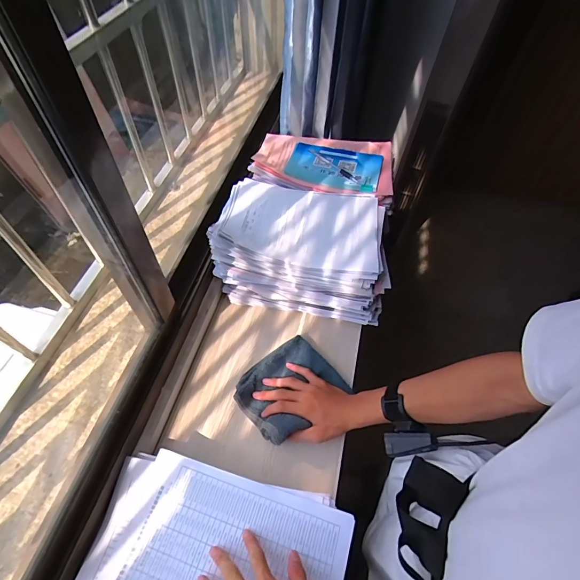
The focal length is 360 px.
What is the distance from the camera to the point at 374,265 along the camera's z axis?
0.663 m

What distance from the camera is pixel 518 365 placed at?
1.357ft

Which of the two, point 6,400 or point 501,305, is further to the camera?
point 501,305

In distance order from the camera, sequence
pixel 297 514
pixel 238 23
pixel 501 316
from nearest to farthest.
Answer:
pixel 297 514 → pixel 238 23 → pixel 501 316

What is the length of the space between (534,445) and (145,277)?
487mm

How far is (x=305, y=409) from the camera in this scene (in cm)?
58.5

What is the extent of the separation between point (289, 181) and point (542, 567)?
29.00 inches

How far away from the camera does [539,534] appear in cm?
27.2

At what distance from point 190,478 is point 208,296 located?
0.337 m

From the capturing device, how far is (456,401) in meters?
0.457

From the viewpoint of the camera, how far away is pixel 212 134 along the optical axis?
3.623 ft

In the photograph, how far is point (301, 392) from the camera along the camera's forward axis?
2.018 ft

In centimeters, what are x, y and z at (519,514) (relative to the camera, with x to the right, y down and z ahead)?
(19.0, 18.6, 29.9)

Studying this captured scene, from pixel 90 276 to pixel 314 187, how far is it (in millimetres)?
508

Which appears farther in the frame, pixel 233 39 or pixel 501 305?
pixel 501 305

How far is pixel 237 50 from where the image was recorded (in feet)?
4.133

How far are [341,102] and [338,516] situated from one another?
1.000 m

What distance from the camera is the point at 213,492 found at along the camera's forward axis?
0.526 meters

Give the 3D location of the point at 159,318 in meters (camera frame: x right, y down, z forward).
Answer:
(-0.215, 0.047, 0.595)

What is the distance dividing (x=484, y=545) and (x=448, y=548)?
0.089m

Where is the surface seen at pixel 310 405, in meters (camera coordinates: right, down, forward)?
(0.033, 0.187, 0.584)

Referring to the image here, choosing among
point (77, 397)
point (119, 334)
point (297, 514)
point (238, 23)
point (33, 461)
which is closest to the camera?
point (297, 514)

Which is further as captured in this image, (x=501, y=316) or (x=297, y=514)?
(x=501, y=316)
